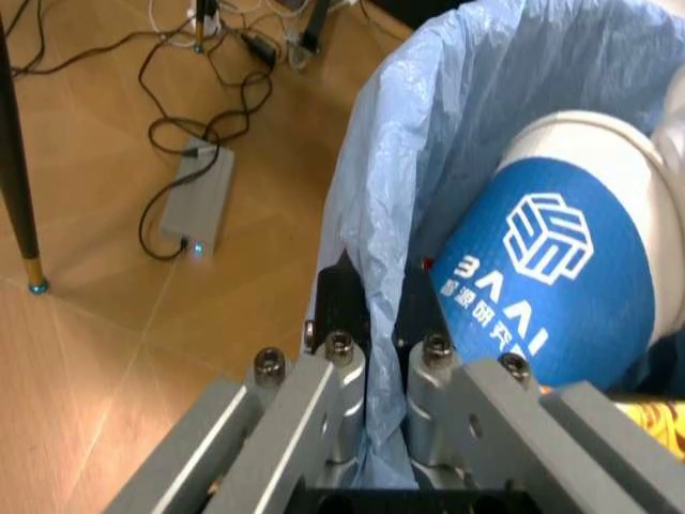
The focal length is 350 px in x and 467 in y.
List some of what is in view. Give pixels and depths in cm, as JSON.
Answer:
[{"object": "blue-and-white paper cup", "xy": [546, 269], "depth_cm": 11.2}]

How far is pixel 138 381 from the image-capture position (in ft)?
2.481

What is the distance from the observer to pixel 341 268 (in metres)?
0.112

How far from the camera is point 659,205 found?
120mm

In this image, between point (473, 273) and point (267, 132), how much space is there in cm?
112.3

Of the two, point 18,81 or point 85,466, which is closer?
point 85,466

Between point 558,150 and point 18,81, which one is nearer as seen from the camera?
point 558,150

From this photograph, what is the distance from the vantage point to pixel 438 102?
128 millimetres

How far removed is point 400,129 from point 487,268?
4.7cm

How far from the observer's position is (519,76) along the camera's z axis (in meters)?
0.147

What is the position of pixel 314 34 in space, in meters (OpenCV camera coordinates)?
(-0.093, -0.605, 1.232)

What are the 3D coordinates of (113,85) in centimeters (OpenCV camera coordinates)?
(-67.3, -39.2, 102.1)

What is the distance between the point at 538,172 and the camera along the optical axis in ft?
0.416

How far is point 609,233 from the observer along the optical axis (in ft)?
0.377

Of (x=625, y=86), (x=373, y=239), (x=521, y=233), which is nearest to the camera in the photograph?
(x=373, y=239)

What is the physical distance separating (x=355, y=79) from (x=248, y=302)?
878 millimetres

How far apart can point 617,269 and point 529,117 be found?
6.8cm

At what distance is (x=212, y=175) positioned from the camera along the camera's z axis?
97.4 cm
